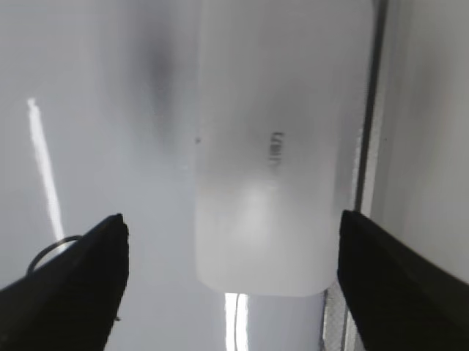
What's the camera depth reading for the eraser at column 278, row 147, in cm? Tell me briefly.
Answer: From the lens, the eraser at column 278, row 147 is about 14.9 cm away.
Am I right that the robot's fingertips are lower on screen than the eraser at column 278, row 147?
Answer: Yes.
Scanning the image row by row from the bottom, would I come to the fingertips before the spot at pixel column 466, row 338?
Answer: No.
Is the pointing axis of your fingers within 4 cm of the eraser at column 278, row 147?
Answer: Yes.
